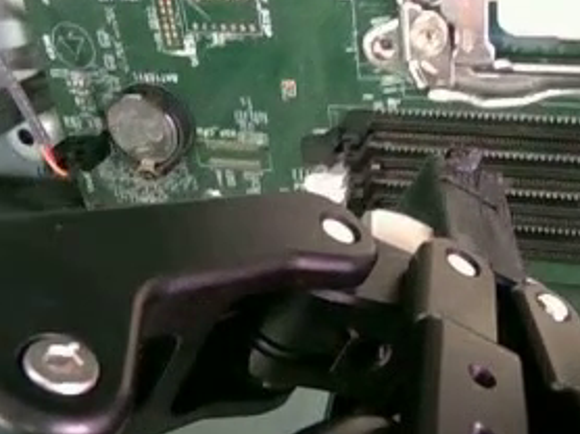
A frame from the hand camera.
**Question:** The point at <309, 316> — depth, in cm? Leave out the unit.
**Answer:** 10.8

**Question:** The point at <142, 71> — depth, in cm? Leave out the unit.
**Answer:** 22.3

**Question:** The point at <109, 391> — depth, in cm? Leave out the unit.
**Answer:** 7.3

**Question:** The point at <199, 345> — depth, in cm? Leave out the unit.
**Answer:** 10.0

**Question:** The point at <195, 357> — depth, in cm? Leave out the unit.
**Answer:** 10.5

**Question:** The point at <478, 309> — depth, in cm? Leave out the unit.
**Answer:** 10.7

